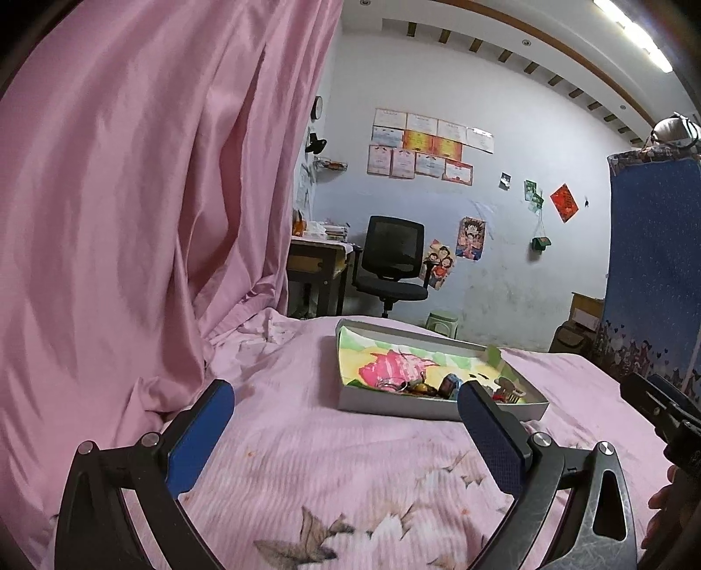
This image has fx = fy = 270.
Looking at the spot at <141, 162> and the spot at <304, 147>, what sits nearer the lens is the spot at <141, 162>.
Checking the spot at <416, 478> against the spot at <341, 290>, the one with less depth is the spot at <416, 478>.
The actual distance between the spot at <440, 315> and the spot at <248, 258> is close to 5 ft.
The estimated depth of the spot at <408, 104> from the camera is 6 ft.
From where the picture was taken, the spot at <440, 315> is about 7 ft away.
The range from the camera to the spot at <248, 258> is 3 ft.
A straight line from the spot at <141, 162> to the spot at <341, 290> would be 7 ft long.
